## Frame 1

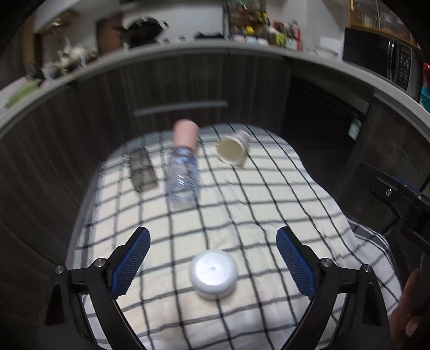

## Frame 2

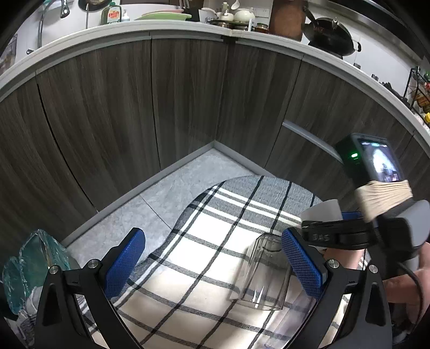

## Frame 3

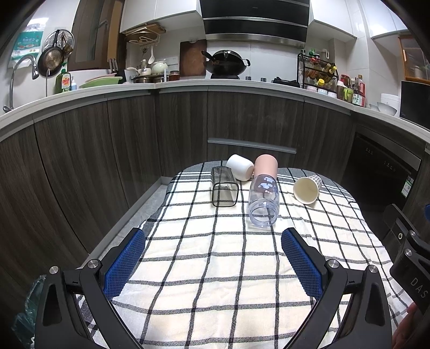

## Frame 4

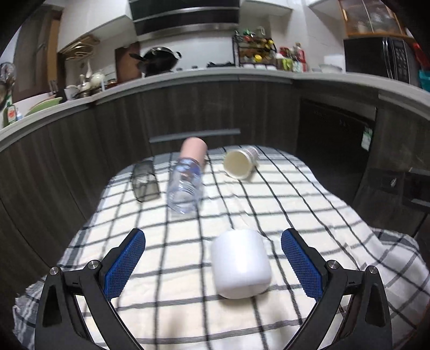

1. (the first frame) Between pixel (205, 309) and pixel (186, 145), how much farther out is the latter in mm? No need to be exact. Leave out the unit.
197
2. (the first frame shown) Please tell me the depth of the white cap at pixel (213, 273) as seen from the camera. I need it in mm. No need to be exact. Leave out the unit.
177
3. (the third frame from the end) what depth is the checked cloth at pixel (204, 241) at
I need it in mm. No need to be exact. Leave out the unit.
233
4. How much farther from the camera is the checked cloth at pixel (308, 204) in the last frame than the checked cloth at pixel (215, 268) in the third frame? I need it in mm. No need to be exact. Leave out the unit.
57
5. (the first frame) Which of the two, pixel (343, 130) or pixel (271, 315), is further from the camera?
pixel (343, 130)
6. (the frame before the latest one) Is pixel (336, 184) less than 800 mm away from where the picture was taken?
Yes.
